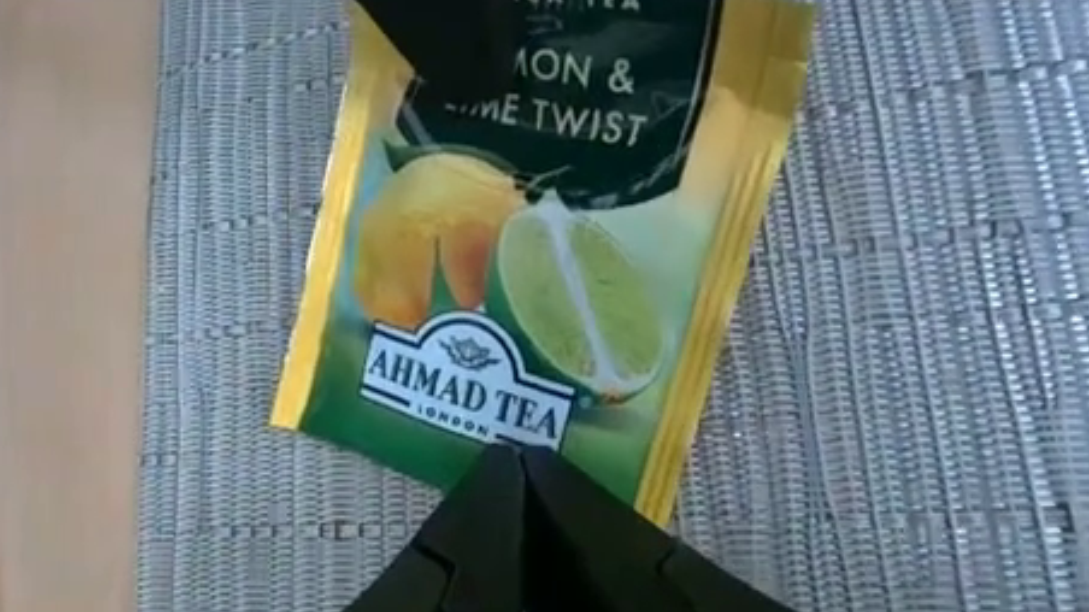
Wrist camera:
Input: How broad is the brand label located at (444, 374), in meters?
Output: 0.017 m.
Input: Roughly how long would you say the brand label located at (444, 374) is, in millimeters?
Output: 31 mm.
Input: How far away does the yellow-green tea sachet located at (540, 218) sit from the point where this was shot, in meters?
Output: 0.107 m.
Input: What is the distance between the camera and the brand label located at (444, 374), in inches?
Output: 4.4 in.
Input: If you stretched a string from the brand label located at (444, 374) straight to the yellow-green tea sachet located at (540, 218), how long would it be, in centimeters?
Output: 2.6 cm.
